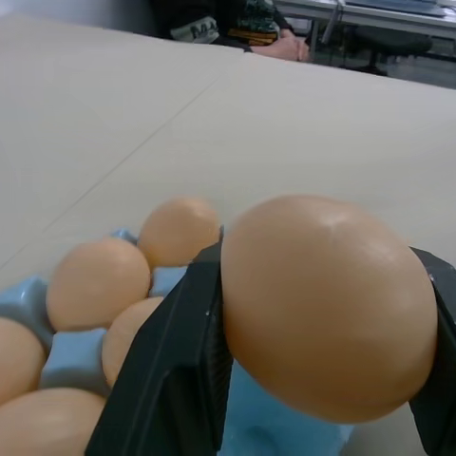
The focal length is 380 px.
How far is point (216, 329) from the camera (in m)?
0.07
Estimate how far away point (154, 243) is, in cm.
17.9
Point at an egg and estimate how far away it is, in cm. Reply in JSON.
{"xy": [330, 308], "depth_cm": 6.4}
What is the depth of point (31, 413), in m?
0.11
